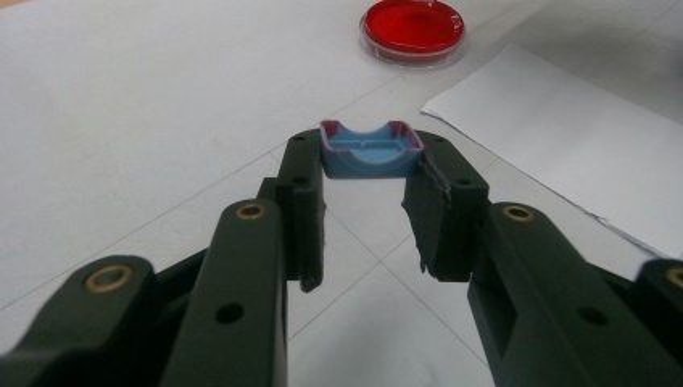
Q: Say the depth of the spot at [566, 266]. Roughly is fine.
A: Approximately 6 centimetres
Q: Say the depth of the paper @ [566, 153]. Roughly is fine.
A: Approximately 20 centimetres
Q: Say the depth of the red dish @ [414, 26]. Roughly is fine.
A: Approximately 26 centimetres
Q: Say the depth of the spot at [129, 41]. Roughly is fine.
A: Approximately 27 centimetres
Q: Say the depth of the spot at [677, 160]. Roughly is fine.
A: Approximately 20 centimetres
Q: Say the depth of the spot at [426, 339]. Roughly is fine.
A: Approximately 14 centimetres
